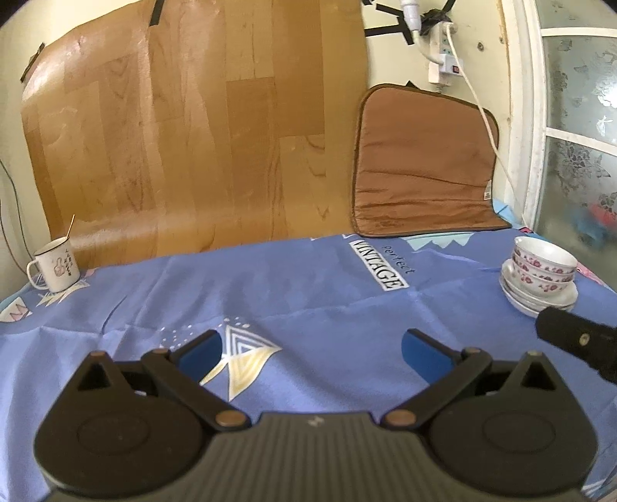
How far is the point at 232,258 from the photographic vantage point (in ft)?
1.49

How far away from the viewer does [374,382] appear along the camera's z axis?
0.22 m

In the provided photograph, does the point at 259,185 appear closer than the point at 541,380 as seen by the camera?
No

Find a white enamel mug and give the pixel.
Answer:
(54, 267)

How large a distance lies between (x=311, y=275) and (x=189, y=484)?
354 millimetres

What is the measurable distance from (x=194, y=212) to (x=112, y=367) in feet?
1.65

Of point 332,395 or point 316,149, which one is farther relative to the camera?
point 316,149

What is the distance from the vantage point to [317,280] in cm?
37.9

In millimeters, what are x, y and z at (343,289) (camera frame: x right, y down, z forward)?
(34, 31, 353)

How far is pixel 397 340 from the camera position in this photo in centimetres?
26.6

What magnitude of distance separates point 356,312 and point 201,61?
1.624ft

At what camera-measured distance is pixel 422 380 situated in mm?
217

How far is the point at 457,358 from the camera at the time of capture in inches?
3.59

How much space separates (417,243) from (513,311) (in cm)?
21.7

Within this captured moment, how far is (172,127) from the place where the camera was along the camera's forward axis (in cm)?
44.2

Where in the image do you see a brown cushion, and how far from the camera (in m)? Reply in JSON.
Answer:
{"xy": [420, 166], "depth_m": 0.544}

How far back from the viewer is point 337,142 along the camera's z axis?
51.6cm

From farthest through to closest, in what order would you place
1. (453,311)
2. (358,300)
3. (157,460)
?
1. (358,300)
2. (453,311)
3. (157,460)

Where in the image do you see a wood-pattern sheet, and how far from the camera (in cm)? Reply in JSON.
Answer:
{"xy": [185, 135], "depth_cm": 45.5}

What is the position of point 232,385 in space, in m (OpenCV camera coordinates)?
(-0.072, 0.105, 0.225)
